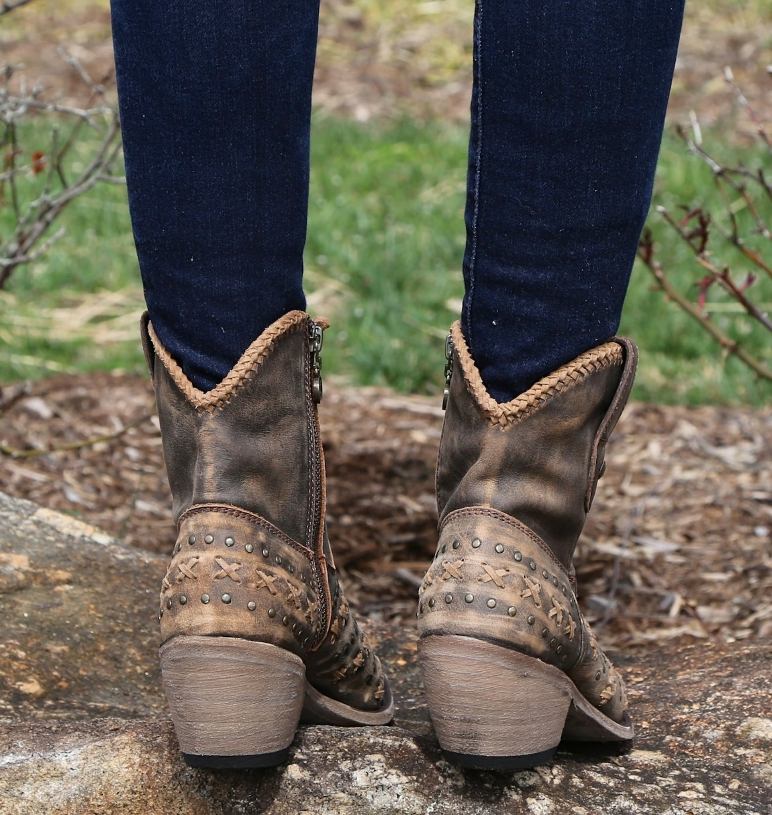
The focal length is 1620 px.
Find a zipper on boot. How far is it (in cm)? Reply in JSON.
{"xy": [316, 477], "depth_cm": 82.3}
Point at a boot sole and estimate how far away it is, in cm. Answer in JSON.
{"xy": [245, 701], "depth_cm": 74.0}
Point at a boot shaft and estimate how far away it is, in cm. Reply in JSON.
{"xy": [532, 443], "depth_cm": 78.3}
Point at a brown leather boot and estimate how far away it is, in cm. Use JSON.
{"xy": [256, 559], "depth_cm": 76.8}
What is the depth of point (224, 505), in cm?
77.3
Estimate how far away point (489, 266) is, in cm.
78.0
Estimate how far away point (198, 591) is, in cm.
75.4
